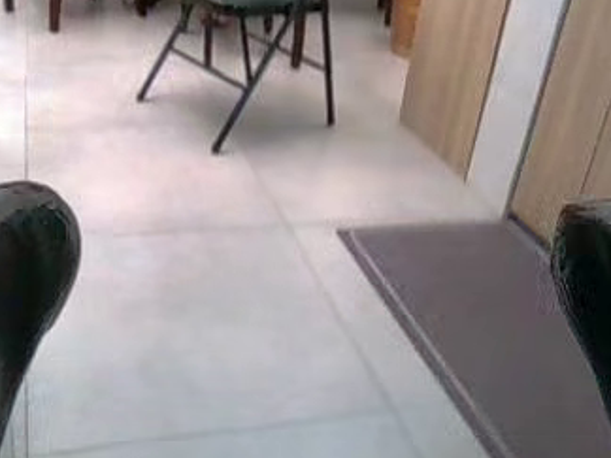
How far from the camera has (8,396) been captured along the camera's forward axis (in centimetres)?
8.5

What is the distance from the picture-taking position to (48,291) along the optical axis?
0.095 m

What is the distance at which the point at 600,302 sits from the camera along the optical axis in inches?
3.79

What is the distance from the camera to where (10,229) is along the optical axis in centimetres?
8.3

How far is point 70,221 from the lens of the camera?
0.106 m

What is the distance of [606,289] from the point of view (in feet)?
0.310
